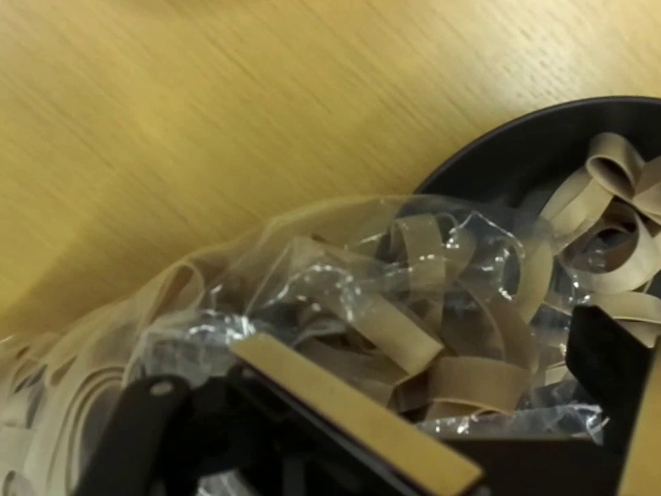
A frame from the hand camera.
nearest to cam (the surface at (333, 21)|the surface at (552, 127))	the surface at (552, 127)
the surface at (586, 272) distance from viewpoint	20.8 centimetres
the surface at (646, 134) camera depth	18.0 centimetres
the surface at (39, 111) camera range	23.3 centimetres
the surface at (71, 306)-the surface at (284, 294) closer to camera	the surface at (284, 294)
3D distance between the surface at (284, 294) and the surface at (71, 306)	15.1 centimetres
